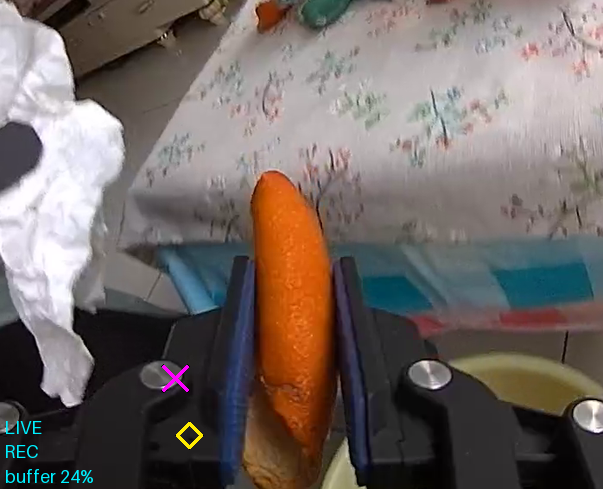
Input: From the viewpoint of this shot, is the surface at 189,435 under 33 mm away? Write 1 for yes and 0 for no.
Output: 0
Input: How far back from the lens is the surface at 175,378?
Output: Approximately 83 mm
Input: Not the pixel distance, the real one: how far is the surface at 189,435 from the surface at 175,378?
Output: Approximately 11 mm
